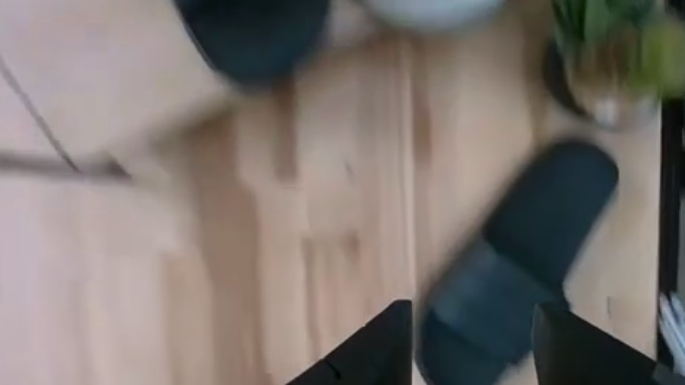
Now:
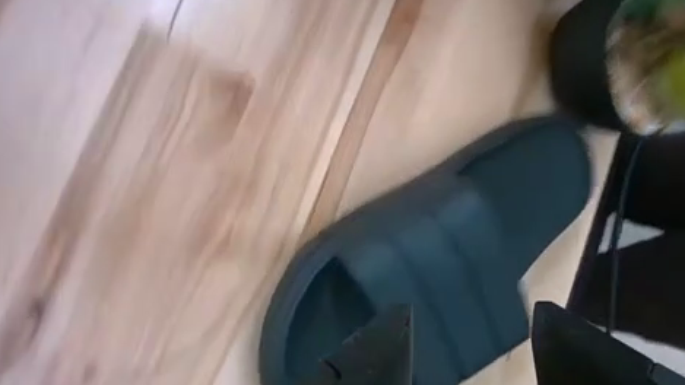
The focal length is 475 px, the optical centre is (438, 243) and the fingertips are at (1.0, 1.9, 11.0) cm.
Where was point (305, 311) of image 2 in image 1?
[431, 353]
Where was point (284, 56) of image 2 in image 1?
[366, 210]
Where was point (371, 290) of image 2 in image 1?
[457, 328]
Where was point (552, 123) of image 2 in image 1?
[565, 142]
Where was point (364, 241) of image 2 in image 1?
[443, 297]
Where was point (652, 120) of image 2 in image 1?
[638, 105]
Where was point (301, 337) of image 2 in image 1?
[440, 374]
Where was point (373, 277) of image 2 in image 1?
[453, 319]
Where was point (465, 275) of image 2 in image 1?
[506, 298]
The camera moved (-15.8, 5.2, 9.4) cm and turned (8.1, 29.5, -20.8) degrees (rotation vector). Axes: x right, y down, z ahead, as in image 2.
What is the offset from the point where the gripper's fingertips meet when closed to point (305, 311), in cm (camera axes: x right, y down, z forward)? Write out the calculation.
Same point in image 1: (431, 353)
Lens distortion: small
Without the rotation = (431, 353) rotated by (-8.1, -29.5, 20.8) degrees = (91, 391)
Parallax in x = 91 - 305 = -214 px
Pixels from centre = 91 - 438 = -347 px
Depth = (focal length · move right - pixels from centre · move ahead) / parallax = (475 · (-15.8) - (-347) · 9.4) / (-214) = (-7505 - (-3261.8)) / (-214) = -4243.2 / (-214) = 19.8 cm
Right of the camera = (x - centre x) · depth / focal length = (305 - 438) · 19.8 / 475 = -5.5 cm
Down from the camera = (y - centre y) · depth / focal length = (311 - 243) · 19.8 / 475 = 2.8 cm
Offset = (right, down, depth) - fingertips = (-5.5, 2.8, 19.8) - (1.0, 1.9, 11.0) = (-6.5, 0.9, 8.8) cm
If I closed now, would that point be between the fingertips? no
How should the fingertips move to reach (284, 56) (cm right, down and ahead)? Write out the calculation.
Same point in image 1: (366, 210)
Lens distortion: small
Without the rotation = (366, 210) rotated by (-8.1, -29.5, 20.8) degrees = (82, 196)
Parallax in x = 82 - 284 = -202 px
Pixels from centre = 82 - 438 = -356 px
Depth = (focal length · move right - pixels from centre · move ahead) / parallax = (475 · (-15.8) - (-356) · 9.4) / (-202) = (-7505 - (-3346.4)) / (-202) = -4158.6 / (-202) = 20.6 cm
Right of the camera = (x - centre x) · depth / focal length = (284 - 438) · 20.6 / 475 = -6.7 cm
Down from the camera = (y - centre y) · depth / focal length = (56 - 243) · 20.6 / 475 = -8.1 cm
Offset = (right, down, depth) - fingertips = (-6.7, -8.1, 20.6) - (1.0, 1.9, 11.0) = (-7.7, -10.0, 9.6) cm
If I closed now, would that point be between the fingertips? no
